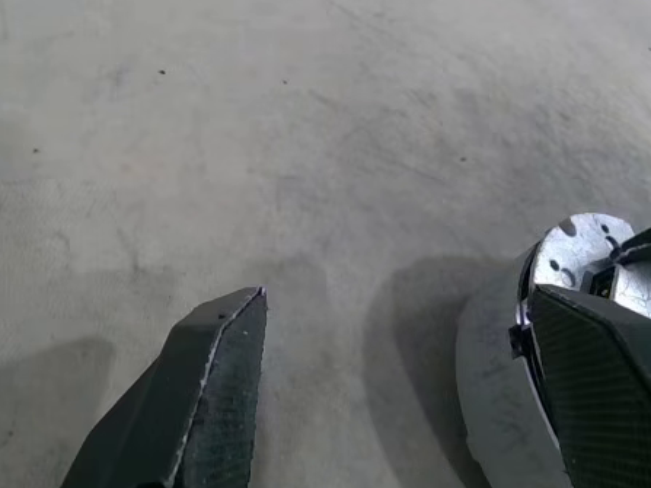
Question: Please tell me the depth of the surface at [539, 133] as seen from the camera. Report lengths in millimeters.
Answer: 256

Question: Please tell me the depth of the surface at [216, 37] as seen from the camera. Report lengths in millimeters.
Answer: 195

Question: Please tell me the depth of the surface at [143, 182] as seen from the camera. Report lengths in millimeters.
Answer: 146

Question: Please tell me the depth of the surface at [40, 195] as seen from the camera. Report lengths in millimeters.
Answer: 132

